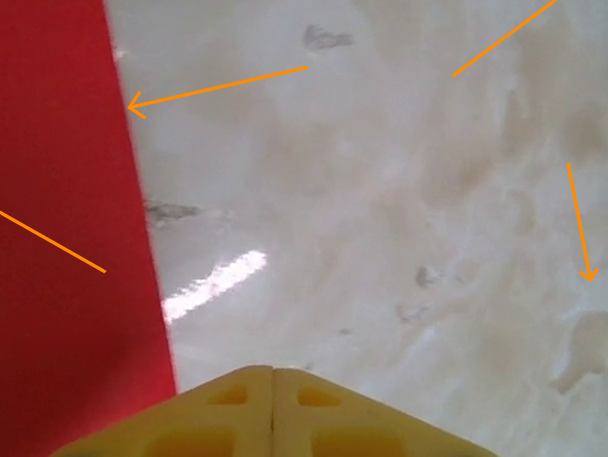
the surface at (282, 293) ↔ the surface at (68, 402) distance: 50 mm
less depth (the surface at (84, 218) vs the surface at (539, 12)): the surface at (84, 218)
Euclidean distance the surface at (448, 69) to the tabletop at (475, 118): 18 mm
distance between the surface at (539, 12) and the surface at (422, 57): 54 mm
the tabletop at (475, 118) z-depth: 169 mm
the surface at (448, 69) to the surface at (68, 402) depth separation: 49 mm
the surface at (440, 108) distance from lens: 159 mm
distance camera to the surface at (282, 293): 137 mm
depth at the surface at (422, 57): 152 mm
